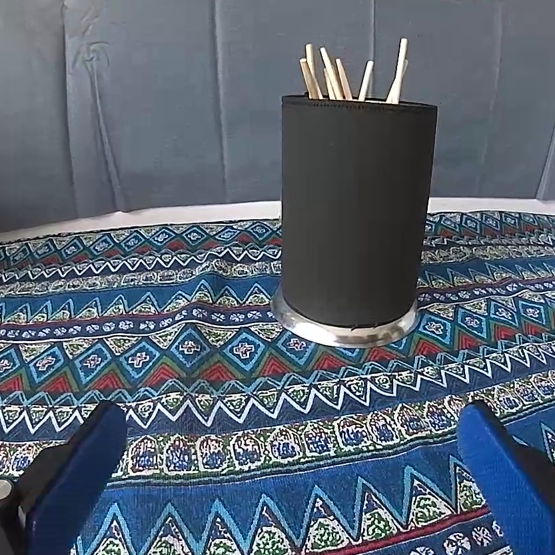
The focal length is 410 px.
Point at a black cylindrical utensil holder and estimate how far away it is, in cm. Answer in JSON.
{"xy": [356, 215], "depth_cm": 24.7}
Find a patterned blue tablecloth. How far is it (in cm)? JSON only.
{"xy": [225, 488], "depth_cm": 18.0}
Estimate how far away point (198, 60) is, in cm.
44.1
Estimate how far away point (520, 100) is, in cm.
53.0
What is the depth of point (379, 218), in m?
0.25
